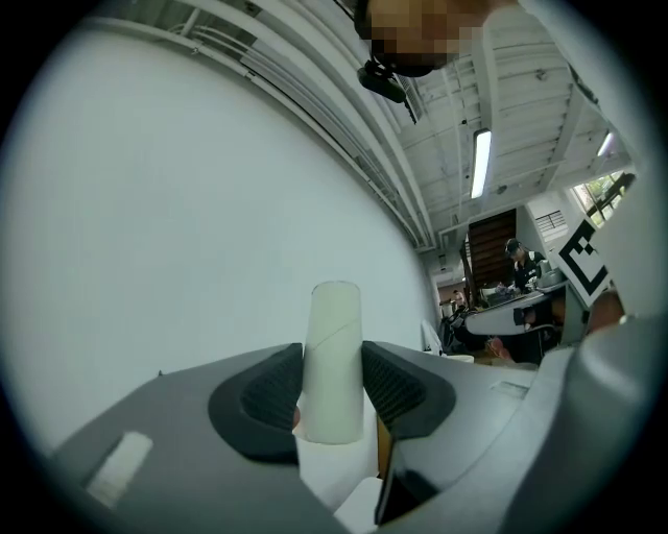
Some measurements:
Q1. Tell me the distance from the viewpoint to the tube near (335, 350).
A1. 3.5 inches

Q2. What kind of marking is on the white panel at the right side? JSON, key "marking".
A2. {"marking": "black and white square fiducial-style pattern"}

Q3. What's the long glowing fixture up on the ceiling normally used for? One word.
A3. Lighting

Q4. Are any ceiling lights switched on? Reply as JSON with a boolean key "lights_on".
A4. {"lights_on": true}

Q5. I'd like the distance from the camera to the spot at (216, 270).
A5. 13.7 inches

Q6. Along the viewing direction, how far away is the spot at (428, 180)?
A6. 74.7 inches

